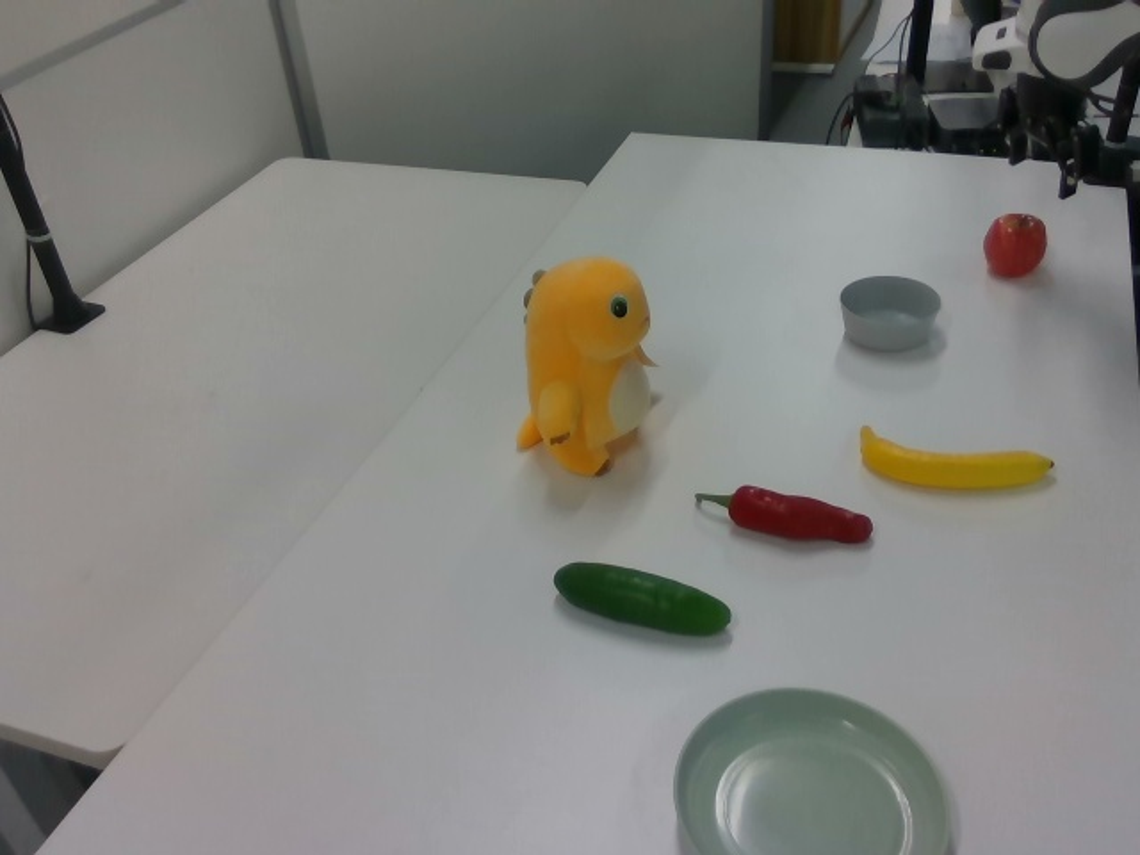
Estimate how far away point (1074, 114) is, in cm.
126.6
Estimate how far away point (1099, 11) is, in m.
1.039
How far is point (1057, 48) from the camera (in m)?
1.082
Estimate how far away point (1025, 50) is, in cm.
121.4
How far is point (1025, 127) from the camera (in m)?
1.324
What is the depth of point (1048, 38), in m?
1.085
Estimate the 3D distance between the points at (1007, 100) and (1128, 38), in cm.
30.9
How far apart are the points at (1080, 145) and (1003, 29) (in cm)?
16.0
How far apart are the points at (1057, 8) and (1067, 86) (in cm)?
18.4
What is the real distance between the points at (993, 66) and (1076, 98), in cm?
10.4
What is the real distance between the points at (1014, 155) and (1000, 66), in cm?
17.5
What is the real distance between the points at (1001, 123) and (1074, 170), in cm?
12.9
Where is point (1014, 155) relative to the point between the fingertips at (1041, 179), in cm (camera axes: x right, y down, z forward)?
-2.6, -3.4, 1.8
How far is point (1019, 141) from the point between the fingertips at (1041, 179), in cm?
5.5
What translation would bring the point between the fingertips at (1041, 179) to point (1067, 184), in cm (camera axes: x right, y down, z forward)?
1.0, 1.8, -5.2
